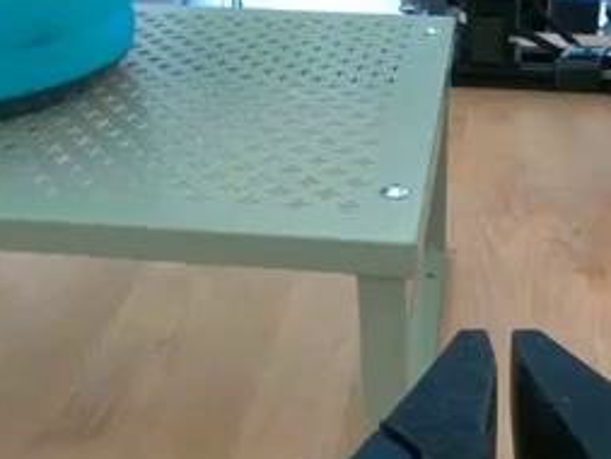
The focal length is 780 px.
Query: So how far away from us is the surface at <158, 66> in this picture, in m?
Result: 0.359 m
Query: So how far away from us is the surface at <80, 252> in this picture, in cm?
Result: 24.9 cm
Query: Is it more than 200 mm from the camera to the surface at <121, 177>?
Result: yes
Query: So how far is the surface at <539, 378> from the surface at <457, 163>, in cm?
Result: 53.0 cm
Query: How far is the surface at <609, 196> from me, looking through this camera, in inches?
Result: 21.4 in
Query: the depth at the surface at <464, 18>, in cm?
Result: 72.0 cm
